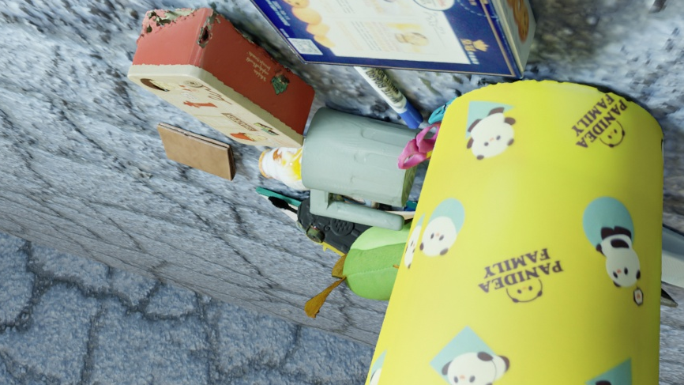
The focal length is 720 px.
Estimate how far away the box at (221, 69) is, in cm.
66.0
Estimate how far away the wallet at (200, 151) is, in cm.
99.5
